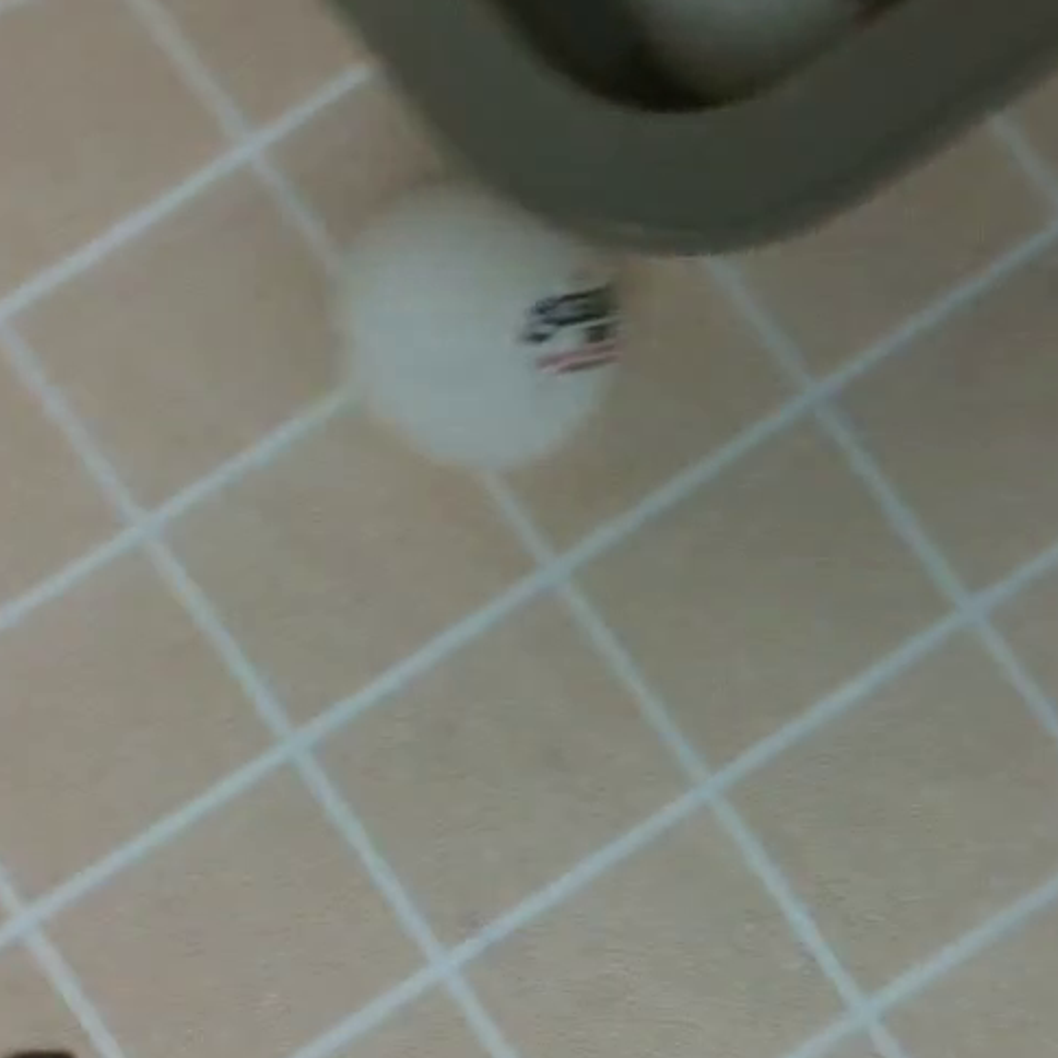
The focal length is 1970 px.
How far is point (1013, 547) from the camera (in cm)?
29.0
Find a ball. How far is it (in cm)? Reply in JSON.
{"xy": [477, 300], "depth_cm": 25.6}
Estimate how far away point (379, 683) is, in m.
0.290
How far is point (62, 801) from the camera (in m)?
0.289
